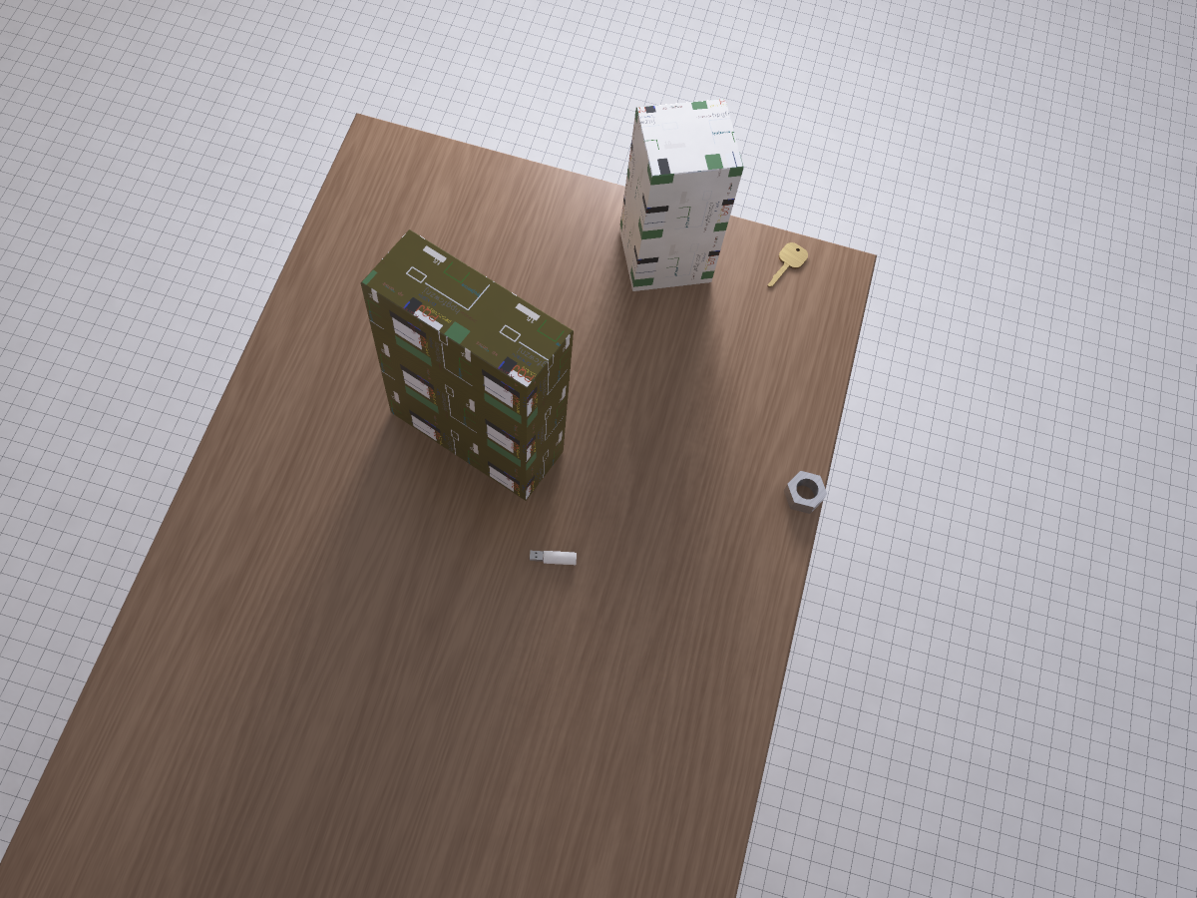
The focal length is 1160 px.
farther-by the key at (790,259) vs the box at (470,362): 11.8 inches.
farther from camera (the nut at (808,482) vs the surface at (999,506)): The surface at (999,506).
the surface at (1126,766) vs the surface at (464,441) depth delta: 26.0 inches.
